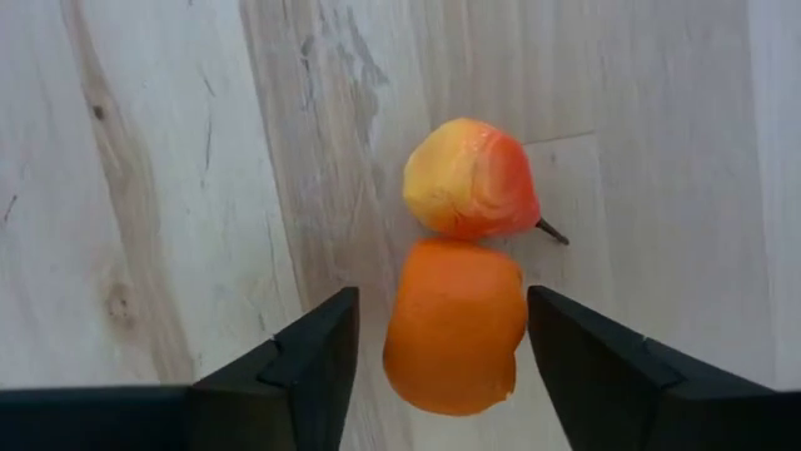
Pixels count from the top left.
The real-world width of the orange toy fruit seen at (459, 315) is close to 3.1 centimetres.
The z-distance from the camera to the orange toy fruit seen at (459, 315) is 9.2 centimetres.
